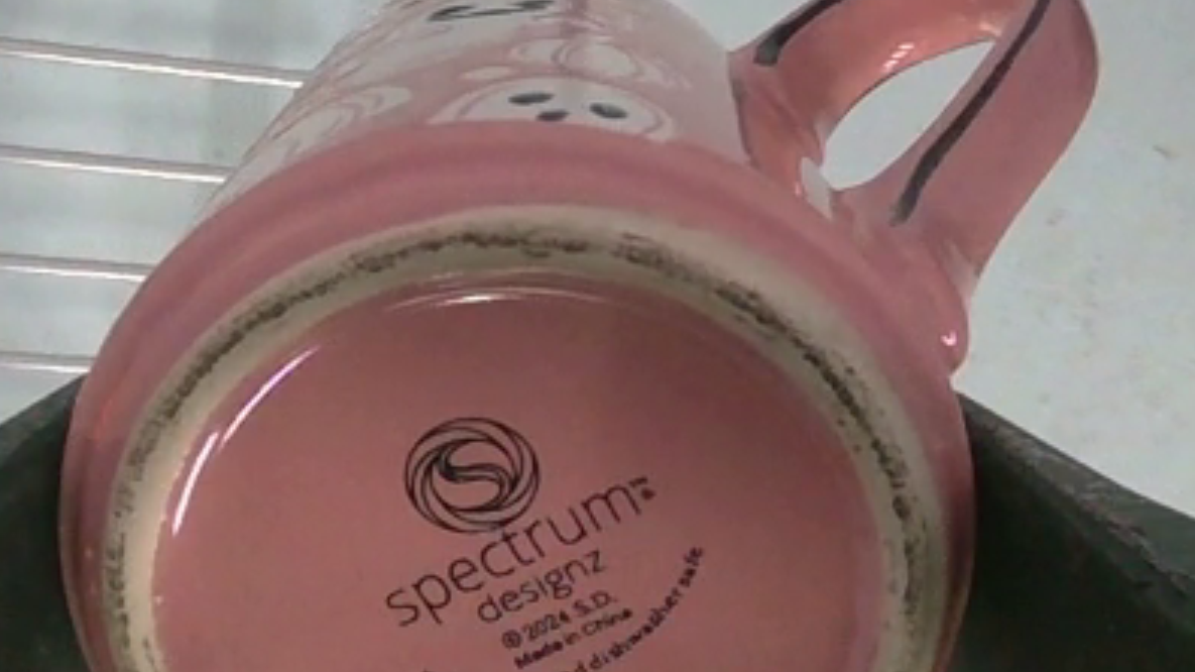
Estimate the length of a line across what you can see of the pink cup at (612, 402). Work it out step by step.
Physical span ≈ 7.4 cm
Opposite edges: (143, 284), (970, 493)
Apparent span = √((970 - 143)² + (493 - 284)²) = 853 px
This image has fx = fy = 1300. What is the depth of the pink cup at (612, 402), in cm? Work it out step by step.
Depth = focal length × physical span / apparent span = 1300 × 7.4 / 853 = 11.3 cm
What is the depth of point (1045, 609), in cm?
10.4
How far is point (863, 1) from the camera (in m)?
0.159
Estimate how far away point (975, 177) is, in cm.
14.4
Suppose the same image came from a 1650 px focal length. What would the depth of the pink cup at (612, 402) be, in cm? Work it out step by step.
Depth = focal length × physical span / apparent span = 1650 × 7.4 / 853 = 14.3 cm
